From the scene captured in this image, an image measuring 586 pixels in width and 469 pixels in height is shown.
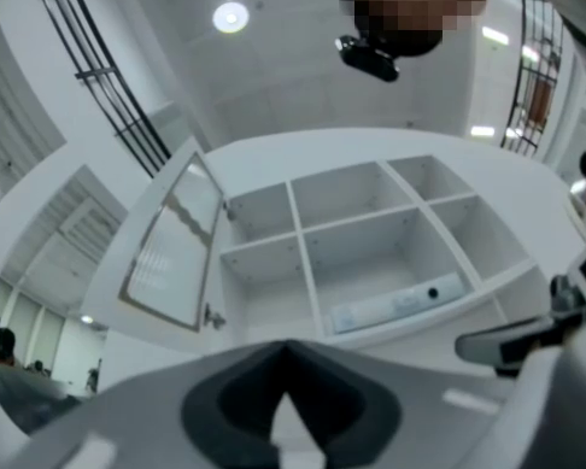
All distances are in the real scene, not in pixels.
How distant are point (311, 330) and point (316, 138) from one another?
168.9cm

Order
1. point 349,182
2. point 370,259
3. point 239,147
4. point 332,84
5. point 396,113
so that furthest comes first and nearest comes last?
1. point 396,113
2. point 332,84
3. point 239,147
4. point 349,182
5. point 370,259

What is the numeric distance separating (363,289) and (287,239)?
0.34 meters

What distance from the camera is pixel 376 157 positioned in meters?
1.21

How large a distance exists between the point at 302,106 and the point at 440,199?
14.163 feet

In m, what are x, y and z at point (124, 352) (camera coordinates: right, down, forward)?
(-0.763, 0.524, 0.529)

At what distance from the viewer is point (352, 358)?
0.07m

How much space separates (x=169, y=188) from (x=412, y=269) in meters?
0.84

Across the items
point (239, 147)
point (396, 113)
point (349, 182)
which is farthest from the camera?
point (396, 113)

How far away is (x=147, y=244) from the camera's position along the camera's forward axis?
297mm

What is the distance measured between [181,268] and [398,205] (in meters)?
0.74

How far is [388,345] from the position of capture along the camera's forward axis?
1.582 feet

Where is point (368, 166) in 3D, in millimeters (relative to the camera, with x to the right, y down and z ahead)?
(329, -298, 751)

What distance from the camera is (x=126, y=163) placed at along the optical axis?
1.18 m

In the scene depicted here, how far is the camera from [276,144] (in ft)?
5.90

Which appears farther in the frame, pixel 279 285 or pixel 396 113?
pixel 396 113

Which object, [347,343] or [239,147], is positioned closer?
[347,343]

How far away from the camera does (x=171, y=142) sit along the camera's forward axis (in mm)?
3022

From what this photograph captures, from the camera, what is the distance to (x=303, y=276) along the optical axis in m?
0.72

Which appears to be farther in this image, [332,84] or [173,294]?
[332,84]

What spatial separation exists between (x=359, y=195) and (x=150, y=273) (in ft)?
2.83

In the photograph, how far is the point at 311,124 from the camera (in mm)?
4116

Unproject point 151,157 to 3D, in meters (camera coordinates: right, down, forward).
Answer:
(-1.676, -0.967, 1.761)
